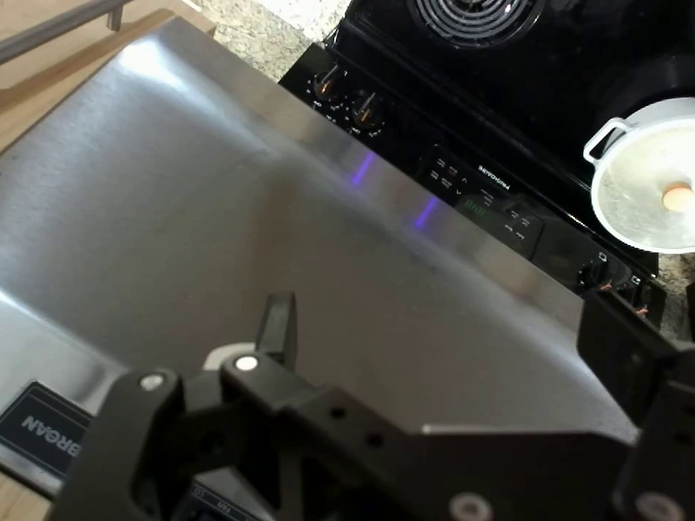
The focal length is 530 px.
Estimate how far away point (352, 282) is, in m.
0.238
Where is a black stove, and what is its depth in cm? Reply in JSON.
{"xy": [476, 85], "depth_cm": 97.4}
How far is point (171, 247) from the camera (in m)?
0.246
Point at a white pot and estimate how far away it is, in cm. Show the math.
Pixel: (682, 145)
Edges: (675, 98), (688, 252)
Apparent size = √((688 − 675)² + (252 − 98)²) = 155 px
Physical size ≈ 25.1 cm
Distance = focal length × physical size / apparent size = 530 × 25.1 / 155 = 85.8 cm
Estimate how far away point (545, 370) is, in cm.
24.1
